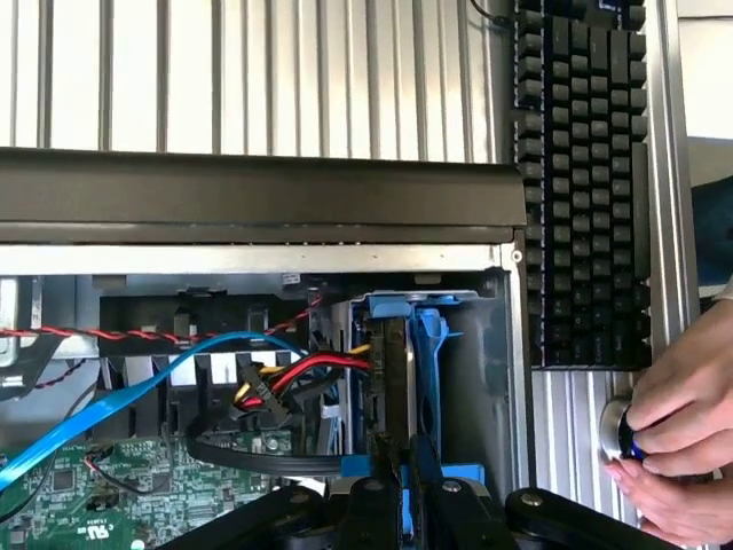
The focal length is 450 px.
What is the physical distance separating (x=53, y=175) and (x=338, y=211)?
0.10 metres

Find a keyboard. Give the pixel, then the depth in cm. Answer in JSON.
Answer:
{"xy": [583, 183], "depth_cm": 35.6}

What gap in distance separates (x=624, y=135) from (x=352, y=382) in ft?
1.05

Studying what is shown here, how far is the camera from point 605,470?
1.242 feet

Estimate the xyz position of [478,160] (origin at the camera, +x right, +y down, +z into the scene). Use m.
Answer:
(0.095, -0.100, 0.379)

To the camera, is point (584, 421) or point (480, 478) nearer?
point (480, 478)

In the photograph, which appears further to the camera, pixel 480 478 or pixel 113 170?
pixel 480 478

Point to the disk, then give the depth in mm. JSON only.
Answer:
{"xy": [394, 385], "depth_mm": 195}

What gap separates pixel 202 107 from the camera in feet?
1.12

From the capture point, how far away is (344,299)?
0.718 feet

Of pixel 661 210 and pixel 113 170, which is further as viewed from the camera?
pixel 661 210

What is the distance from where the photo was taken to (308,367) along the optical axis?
6.34 inches

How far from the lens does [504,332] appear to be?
0.655 ft

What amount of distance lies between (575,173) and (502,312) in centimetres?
21.2

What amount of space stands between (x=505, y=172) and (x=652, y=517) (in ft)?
1.09

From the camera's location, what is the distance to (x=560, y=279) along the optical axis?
344 millimetres

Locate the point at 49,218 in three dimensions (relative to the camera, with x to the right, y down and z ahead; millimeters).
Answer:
(-112, -22, 158)

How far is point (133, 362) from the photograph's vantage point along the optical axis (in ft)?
0.74

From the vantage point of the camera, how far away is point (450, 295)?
218 millimetres
